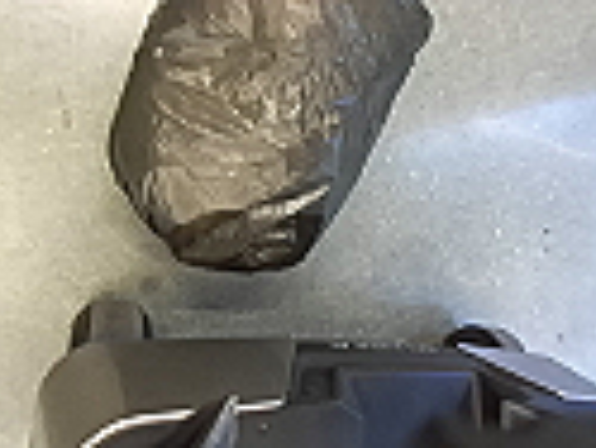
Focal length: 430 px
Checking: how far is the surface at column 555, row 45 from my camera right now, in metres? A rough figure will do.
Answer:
0.86 m from the camera.
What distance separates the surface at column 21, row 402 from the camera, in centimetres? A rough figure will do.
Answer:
The surface at column 21, row 402 sits about 51 cm away.
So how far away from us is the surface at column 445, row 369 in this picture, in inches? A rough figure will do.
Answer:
Its depth is about 21 in.
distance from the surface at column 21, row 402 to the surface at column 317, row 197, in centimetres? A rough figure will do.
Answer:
About 43 cm apart.
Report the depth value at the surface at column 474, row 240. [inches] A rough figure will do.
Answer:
It's 31 in away.
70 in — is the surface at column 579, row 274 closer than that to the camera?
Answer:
yes
